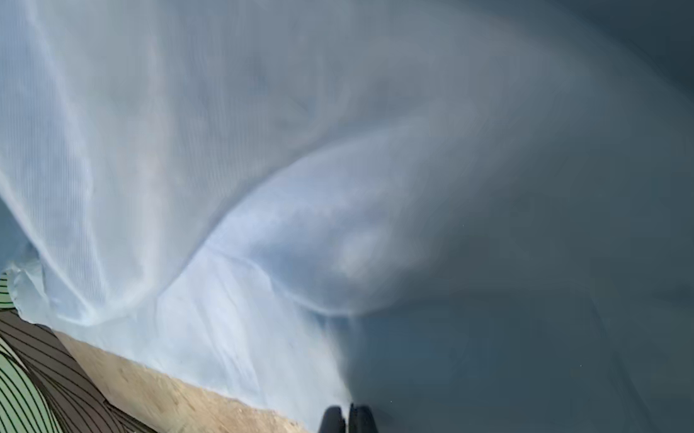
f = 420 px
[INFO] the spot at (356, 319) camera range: 9.3 centimeters.
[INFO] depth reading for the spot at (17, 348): 66.8 centimeters.
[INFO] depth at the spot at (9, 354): 66.1 centimeters.
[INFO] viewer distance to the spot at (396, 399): 9.4 centimeters.
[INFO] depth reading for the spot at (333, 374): 10.3 centimeters.
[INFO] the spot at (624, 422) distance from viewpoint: 6.9 centimeters.
